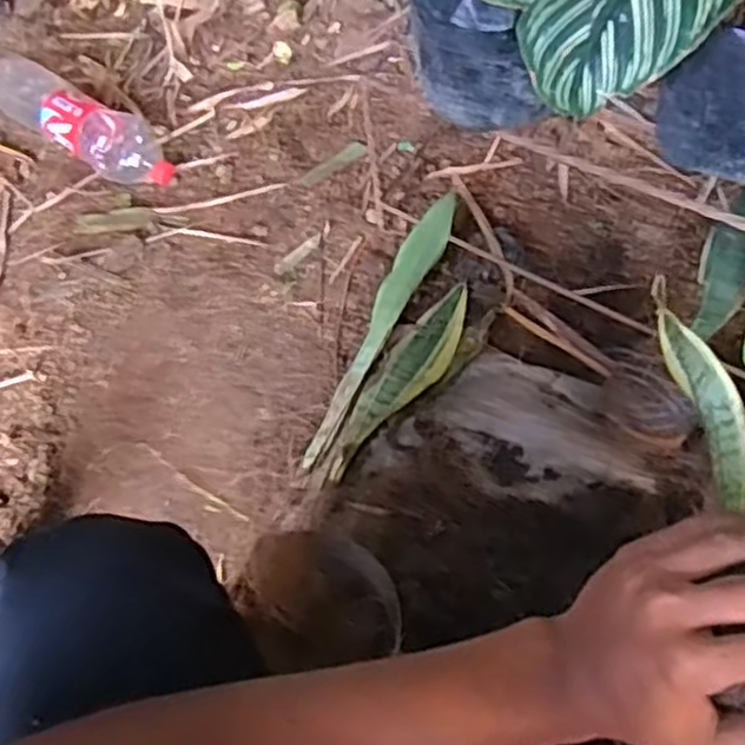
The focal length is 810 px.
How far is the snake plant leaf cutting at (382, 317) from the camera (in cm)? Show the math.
Endpoints: (455, 198), (302, 461)
True size ≈ 33.9 cm
Size in the image = √((455 − 302)² + (461 − 198)²) = 304 px
Depth = focal length × true size ÷ size in the image = 810 × 33.9 ÷ 304 = 90.3 cm
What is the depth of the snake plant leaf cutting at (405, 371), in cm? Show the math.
Endpoints: (464, 285), (330, 481)
True size ≈ 26.1 cm
Size in the image = √((464 − 330)² + (481 − 285)²) = 237 px
Depth = focal length × true size ÷ size in the image = 810 × 26.1 ÷ 237 = 89.2 cm
